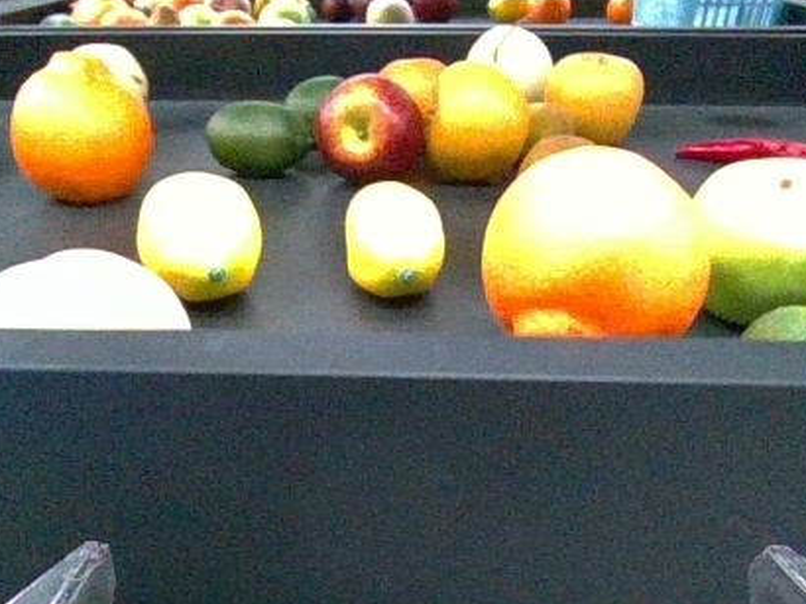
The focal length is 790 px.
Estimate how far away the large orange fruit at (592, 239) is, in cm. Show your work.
Actual size ≈ 8.4 cm
Opposite edges: (484, 239), (700, 239)
Apparent size = 700 - 484 = 216 px
Depth = focal length * actual size / apparent size = 790 * 8.4 / 216 = 30.7 cm
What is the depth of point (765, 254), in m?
0.330
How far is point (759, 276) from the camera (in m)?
0.333
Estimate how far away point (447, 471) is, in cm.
20.9
